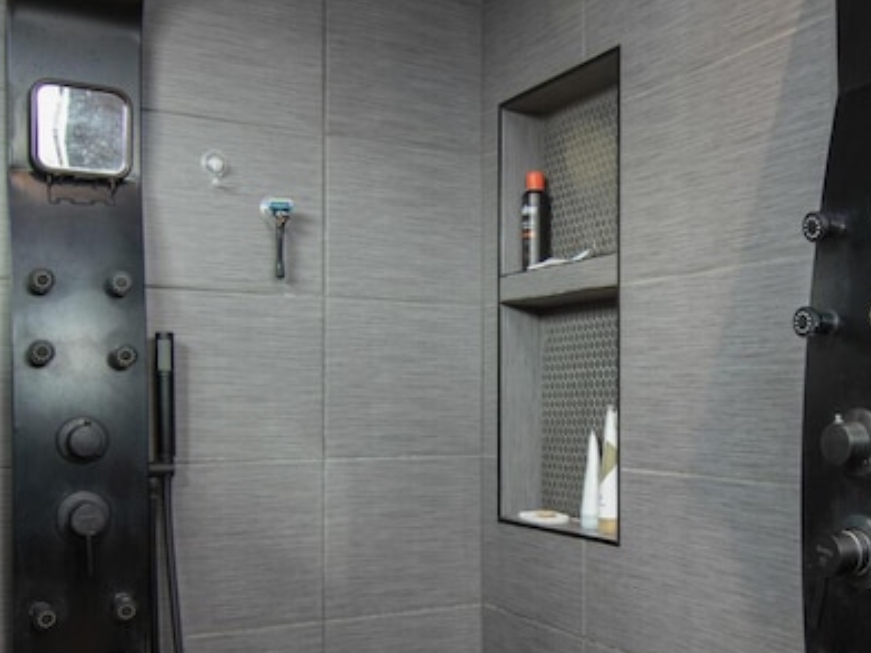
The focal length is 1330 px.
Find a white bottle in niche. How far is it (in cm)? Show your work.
Position in the image: (607, 476)
Edges: (607, 536), (609, 405)
Apparent size = sqrt((609 - 607)^2 + (536 - 405)^2) = 131 px
Physical size ≈ 17.6 cm
Distance from the camera = focal length * physical size / apparent size = 1330 * 17.6 / 131 = 178.7 cm
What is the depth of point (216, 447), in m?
1.818
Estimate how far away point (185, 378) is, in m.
1.789
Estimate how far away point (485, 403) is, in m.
2.050
